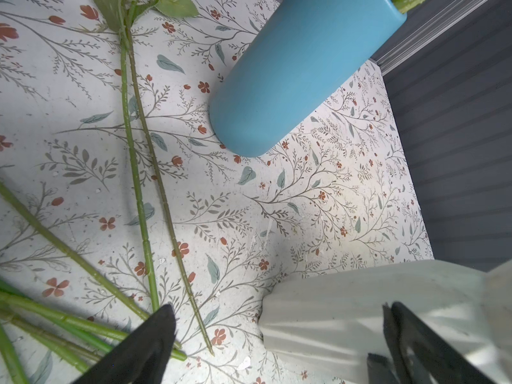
Image vertical correction to aim the jaws at the thin stem at (124,37) = Up
the rose stem at (98,341) L-R distance from jaws = 145 mm left
fingertip-to-thin stem at (124,37) lateral offset = 162 mm left
fingers to the rose stem at (98,341) forward along the approach axis = 44 mm
estimated depth of the thin stem at (124,37) = 227 mm
the rose stem at (98,341) vertical displacement from fingertip boresight, wrist camera = 89 mm down
